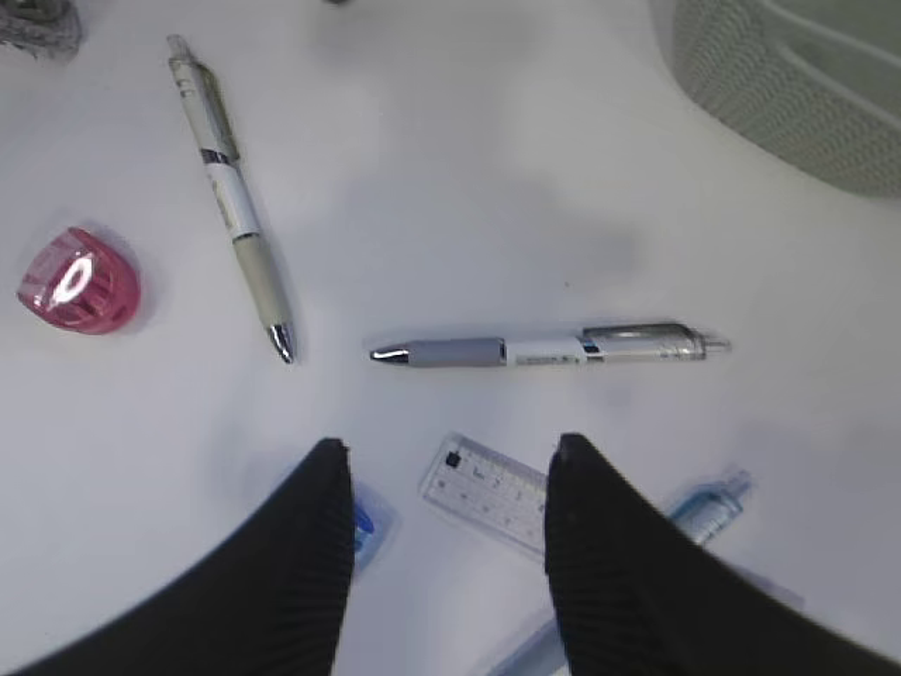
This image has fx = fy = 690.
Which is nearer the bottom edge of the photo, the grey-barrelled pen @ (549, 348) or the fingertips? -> the fingertips
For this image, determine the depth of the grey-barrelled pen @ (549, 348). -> 11.2 inches
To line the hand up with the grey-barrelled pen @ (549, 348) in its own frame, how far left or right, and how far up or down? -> 1.8 inches right and 2.3 inches down
